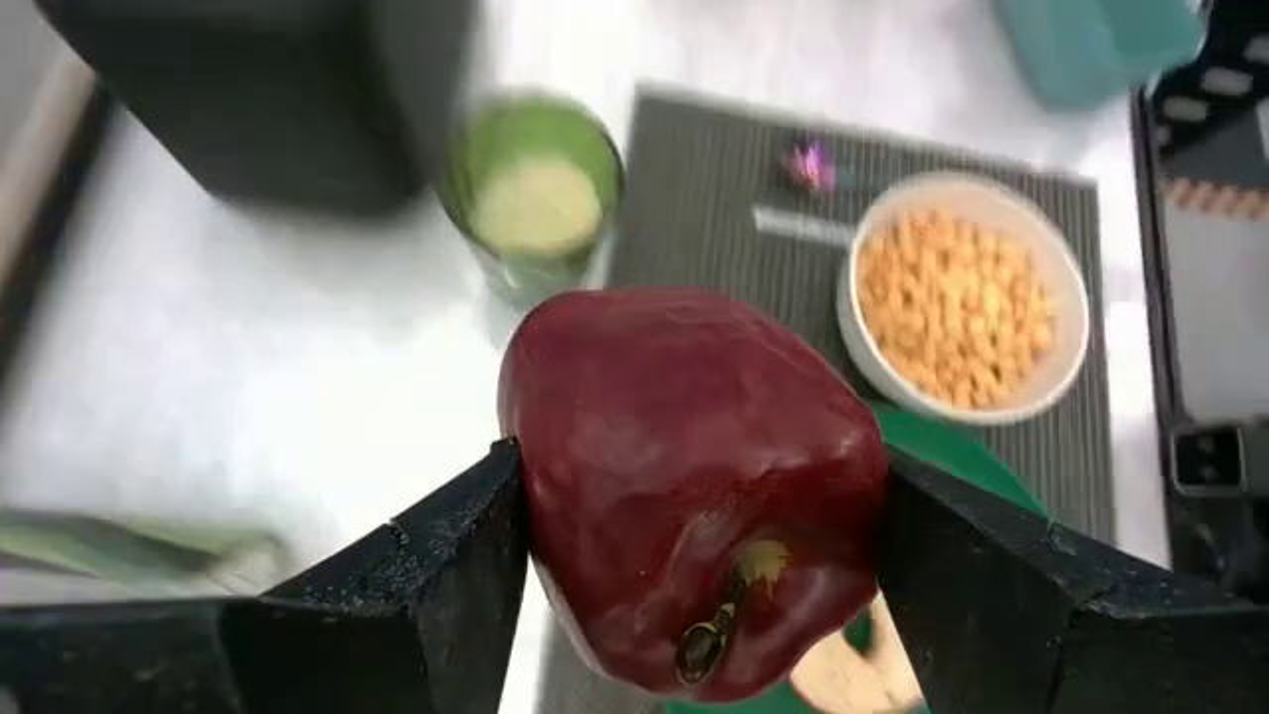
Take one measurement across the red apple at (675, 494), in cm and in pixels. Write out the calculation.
Actual size ≈ 5.1 cm
Edges: (528, 494), (883, 494)
Size in the image = 883 − 528 = 355 px
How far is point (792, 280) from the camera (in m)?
0.450
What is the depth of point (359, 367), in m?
0.396
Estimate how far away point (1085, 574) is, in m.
0.063
